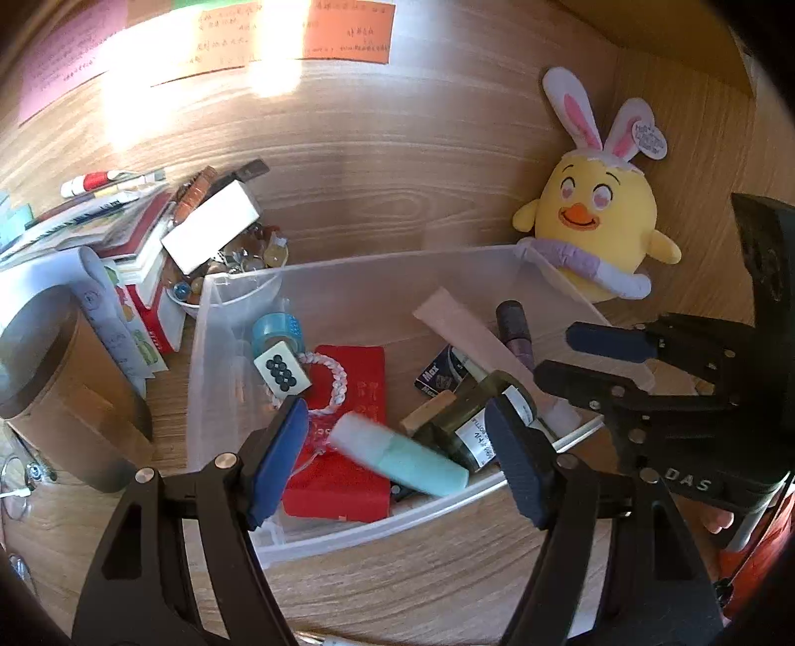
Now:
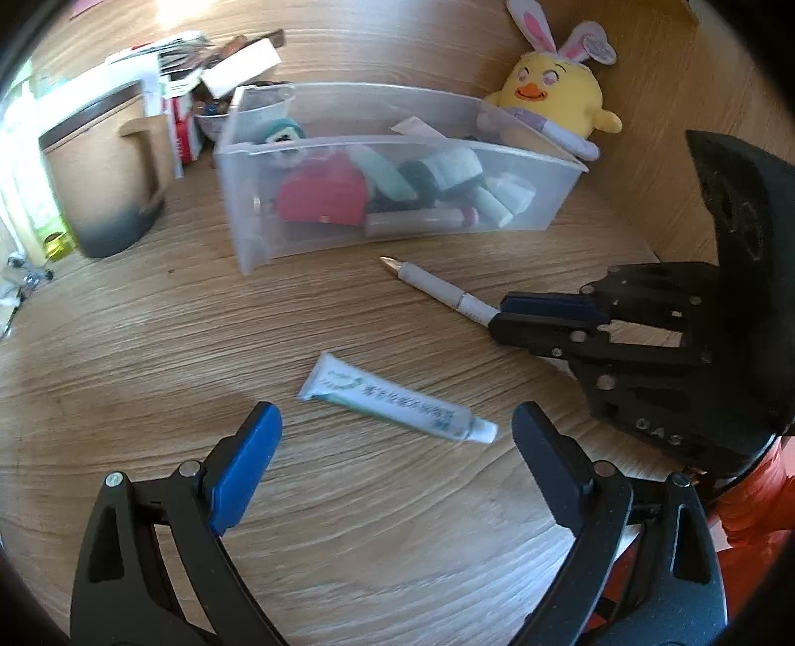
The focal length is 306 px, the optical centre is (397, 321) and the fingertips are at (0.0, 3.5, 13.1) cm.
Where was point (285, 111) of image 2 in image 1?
[277, 289]
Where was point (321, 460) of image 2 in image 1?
out of view
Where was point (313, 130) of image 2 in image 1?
[314, 330]
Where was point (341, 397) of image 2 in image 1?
out of view
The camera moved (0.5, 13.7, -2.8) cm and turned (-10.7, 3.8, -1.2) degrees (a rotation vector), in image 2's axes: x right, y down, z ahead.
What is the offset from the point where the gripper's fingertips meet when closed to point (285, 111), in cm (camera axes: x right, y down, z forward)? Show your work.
Same point in image 1: (277, 289)
Lens distortion: too large to triangulate
Depth ≈ 21.4 cm
Right of the camera ≈ -10.0 cm
Down from the camera ≈ -18.9 cm
From the fingertips = (right, down, depth) - fingertips = (-10.0, -18.9, 21.4) - (0.0, 3.5, 13.1) = (-10.0, -22.4, 8.3) cm
Between the fingers? no
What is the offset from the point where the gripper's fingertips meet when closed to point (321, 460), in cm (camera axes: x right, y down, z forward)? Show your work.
Same point in image 1: out of view, so can't triangulate
Depth ≈ 11.1 cm
Right of the camera ≈ -3.0 cm
Down from the camera ≈ 5.6 cm
From the fingertips = (right, down, depth) - fingertips = (-3.0, 5.6, 11.1) - (0.0, 3.5, 13.1) = (-3.0, 2.1, -2.0) cm
Between the fingers? maybe
